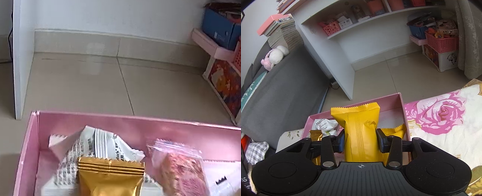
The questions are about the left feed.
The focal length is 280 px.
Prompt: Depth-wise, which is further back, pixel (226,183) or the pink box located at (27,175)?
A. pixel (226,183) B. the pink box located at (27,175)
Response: A. pixel (226,183)

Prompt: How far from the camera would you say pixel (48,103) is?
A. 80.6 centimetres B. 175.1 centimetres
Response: A. 80.6 centimetres

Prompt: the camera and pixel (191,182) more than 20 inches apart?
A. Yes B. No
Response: B. No

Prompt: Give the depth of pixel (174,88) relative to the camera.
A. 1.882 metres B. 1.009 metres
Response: B. 1.009 metres

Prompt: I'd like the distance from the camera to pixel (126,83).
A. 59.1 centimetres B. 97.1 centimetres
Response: B. 97.1 centimetres

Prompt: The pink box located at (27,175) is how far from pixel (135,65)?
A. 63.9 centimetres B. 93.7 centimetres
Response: B. 93.7 centimetres

